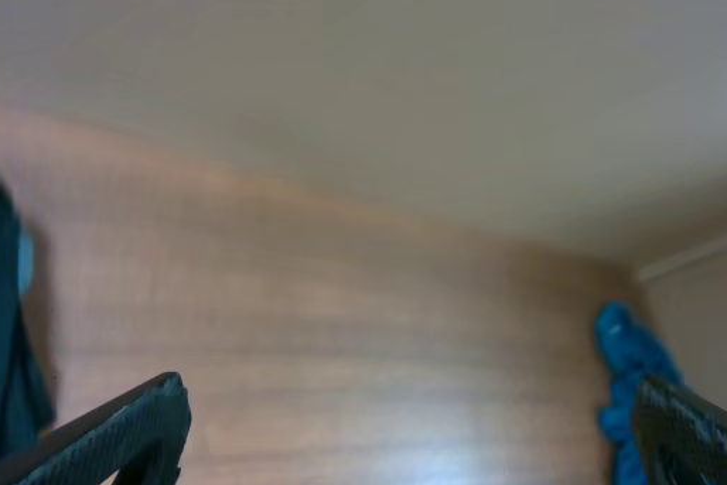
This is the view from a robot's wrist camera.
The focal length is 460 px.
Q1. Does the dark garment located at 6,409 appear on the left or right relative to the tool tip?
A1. Left.

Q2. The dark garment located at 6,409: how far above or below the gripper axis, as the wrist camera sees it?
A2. 17.8 centimetres down.

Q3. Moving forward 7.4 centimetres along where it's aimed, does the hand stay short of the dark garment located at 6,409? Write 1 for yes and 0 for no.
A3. 1

